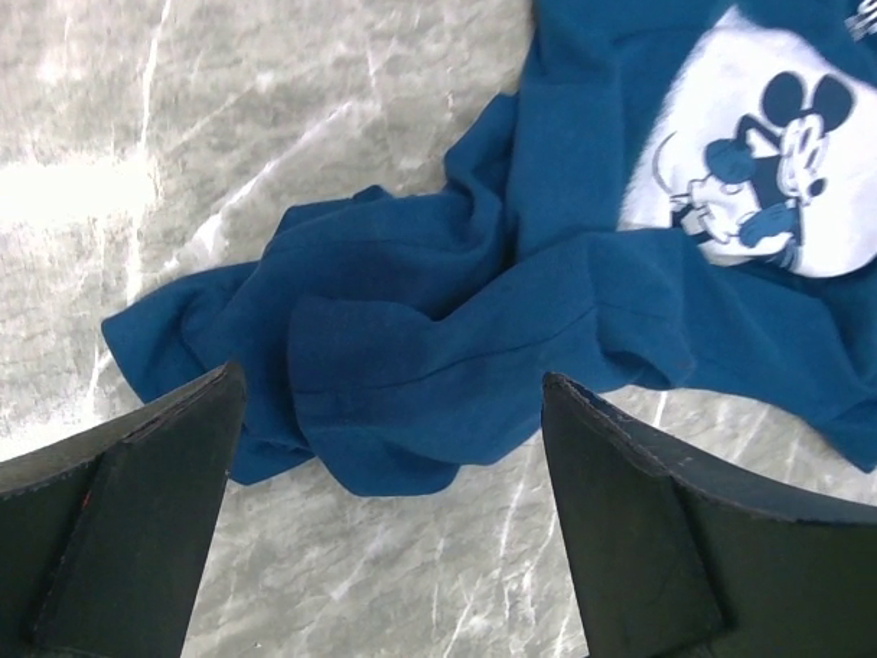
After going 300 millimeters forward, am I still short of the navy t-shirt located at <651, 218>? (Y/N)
N.
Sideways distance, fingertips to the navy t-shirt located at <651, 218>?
Right: 12.1 centimeters.
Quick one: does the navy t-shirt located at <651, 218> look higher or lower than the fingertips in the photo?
Higher.
